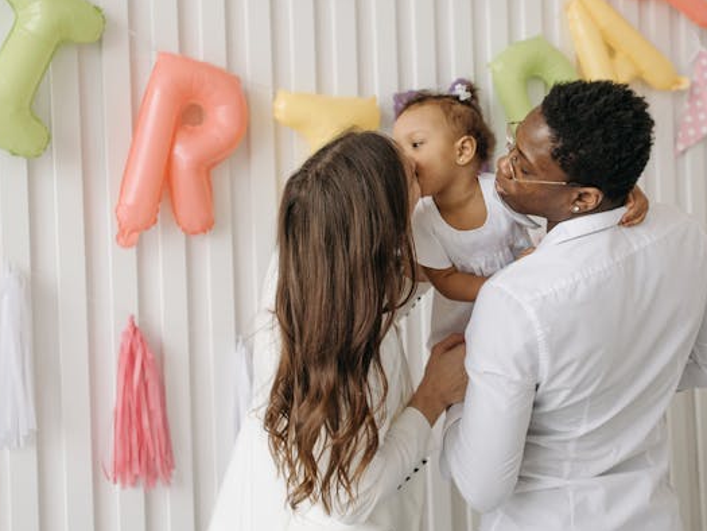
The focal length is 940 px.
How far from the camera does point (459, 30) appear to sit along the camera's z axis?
2202 mm

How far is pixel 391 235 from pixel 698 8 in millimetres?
1449

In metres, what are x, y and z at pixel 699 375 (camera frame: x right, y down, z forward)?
(0.60, 0.19, 1.66)

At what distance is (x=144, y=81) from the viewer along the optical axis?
6.18ft

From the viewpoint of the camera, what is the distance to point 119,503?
1.86 m

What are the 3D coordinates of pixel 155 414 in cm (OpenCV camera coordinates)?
(-40, 30, 187)

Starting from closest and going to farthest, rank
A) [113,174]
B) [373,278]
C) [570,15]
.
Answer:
[373,278] < [113,174] < [570,15]

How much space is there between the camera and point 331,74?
207 centimetres

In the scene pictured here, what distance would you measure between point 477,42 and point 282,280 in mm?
1063

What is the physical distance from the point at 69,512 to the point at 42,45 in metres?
0.89

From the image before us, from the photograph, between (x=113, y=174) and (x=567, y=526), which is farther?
(x=113, y=174)

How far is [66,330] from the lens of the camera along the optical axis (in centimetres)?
183

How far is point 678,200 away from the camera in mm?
2491

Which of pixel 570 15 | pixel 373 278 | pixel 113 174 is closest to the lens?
pixel 373 278

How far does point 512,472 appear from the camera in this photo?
1.41 metres

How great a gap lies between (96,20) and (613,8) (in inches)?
51.6

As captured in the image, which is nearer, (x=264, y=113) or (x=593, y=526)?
(x=593, y=526)

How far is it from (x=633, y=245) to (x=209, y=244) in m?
0.91

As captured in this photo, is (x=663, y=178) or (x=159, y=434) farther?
(x=663, y=178)

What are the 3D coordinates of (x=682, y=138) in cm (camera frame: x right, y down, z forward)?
(85, -33, 246)

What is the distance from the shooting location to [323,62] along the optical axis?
2068 millimetres

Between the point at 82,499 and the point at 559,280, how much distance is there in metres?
1.05

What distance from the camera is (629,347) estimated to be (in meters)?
1.40
